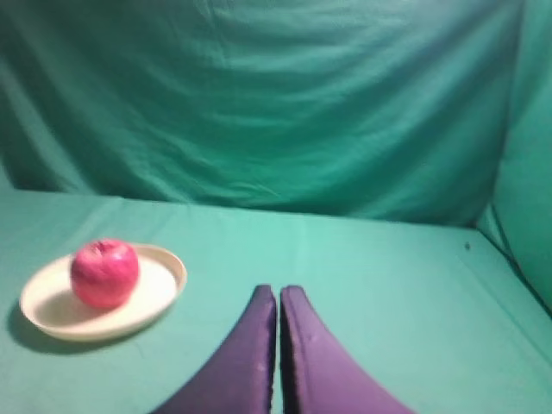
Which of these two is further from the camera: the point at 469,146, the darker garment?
I can't see the darker garment here.
Point to the dark magenta-red apple.
104,272
Given the pale cream-yellow plate and the point at 530,78, return the one farther from the camera.
the point at 530,78
